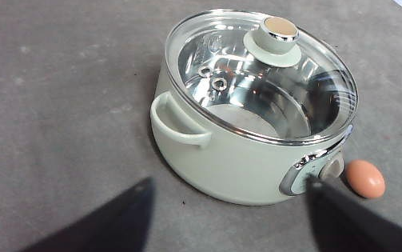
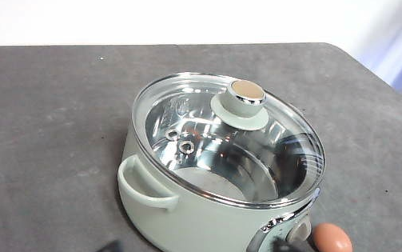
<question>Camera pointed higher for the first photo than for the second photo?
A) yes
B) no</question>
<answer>B) no</answer>
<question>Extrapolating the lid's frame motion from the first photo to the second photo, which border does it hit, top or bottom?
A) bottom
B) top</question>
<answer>A) bottom</answer>
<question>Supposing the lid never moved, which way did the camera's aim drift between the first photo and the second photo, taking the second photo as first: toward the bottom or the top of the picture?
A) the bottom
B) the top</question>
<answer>A) the bottom</answer>
